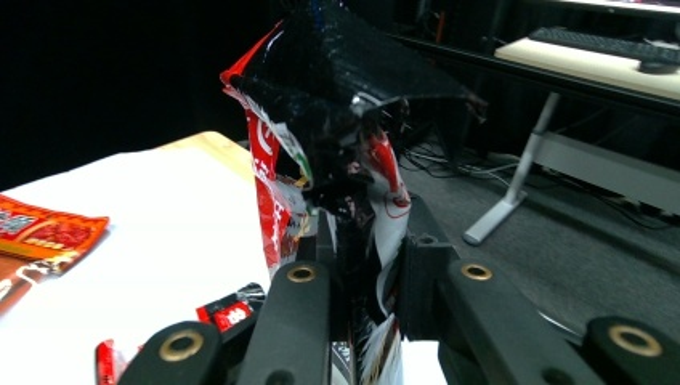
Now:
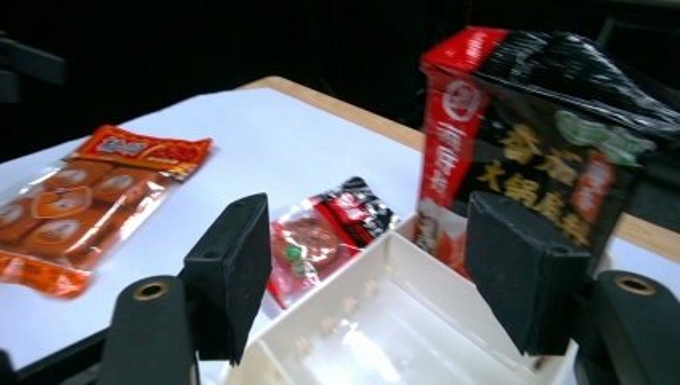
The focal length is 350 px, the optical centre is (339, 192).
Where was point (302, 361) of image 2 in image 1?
out of view
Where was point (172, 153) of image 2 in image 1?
[60, 233]
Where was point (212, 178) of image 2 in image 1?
[98, 270]
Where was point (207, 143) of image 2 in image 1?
[105, 222]
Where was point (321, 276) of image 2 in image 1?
out of view
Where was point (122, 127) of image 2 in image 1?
[11, 194]
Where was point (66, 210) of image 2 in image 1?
out of view
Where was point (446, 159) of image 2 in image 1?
hidden
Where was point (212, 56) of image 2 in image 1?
[167, 89]
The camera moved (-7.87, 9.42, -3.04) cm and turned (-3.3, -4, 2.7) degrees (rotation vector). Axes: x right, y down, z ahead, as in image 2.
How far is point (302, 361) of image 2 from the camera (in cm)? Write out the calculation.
In image 1: out of view, so can't triangulate
Depth ≈ 25.9 cm
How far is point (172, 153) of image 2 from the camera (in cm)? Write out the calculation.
In image 1: (60, 233)
Lens distortion: small
With the camera's turn undone = (60, 233) rotated by (3.3, 4, -2.7) degrees = (101, 223)
Parallax in x = 101 − 172 = -71 px
Pixels from centre = 101 − 339 = -238 px
Depth = (focal length × move right − pixels from centre × move ahead) / parallax = (350 × (-7.87) − (-238) × (-3.04)) / (-71) = (-2754.5 − 723.52) / (-71) = -3478.02 / (-71) = 49.0 cm
